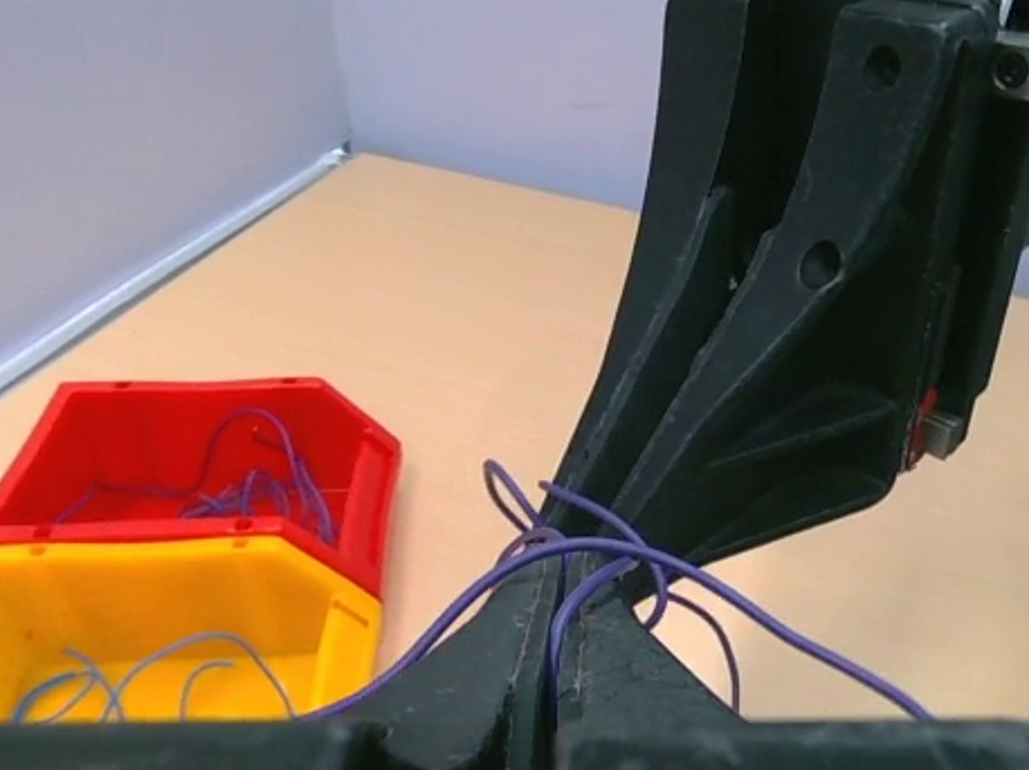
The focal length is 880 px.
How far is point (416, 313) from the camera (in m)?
0.675
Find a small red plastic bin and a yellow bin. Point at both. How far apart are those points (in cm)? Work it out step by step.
Small red plastic bin: at (124, 459), depth: about 49.5 cm
Yellow bin: at (3, 620), depth: about 39.8 cm
Gap across the image: about 7.5 cm
Depth gap = 49.5 - 39.8 = 9.7 cm
Total distance = sqrt(gap across the image^2 + depth gap^2) = sqrt(7.5^2 + 9.7^2) = 12.3 cm
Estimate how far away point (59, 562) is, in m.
0.388
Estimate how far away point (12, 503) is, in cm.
41.2
